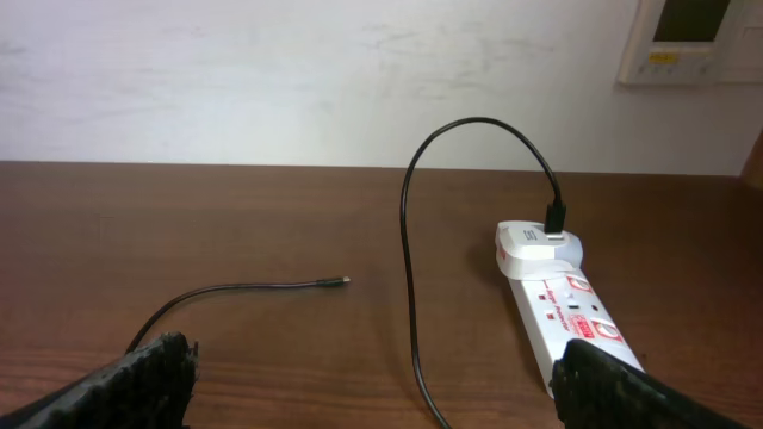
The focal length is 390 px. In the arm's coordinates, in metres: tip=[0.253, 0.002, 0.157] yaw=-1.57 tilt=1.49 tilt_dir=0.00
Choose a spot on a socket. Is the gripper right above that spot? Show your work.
Socket: at (566, 312)
Spot straight below the gripper: below the image
Offset right in the image ≈ 0.148 m
Offset up in the image ≈ 0.165 m
Image right, in the arm's axes = (cos(yaw), sin(yaw)) = (cos(-1.57), sin(-1.57)) = (0.001, -1.000)
Image up, in the arm's axes = (-sin(yaw), cos(yaw)) = (1.000, 0.001)
Move = offset right * image right + offset up * image up = 0.148 * (0.001, -1.000) + 0.165 * (1.000, 0.001) = (0.165, -0.148) m
Goal = tip + move = (0.253, 0.002) + (0.165, -0.148) = (0.418, -0.146) m
Distance to move = sqrt(0.165^2 + (-0.148)^2) = 0.222 m
Lined up (within 0.02 m)? 0.222 >= 0.02, so no
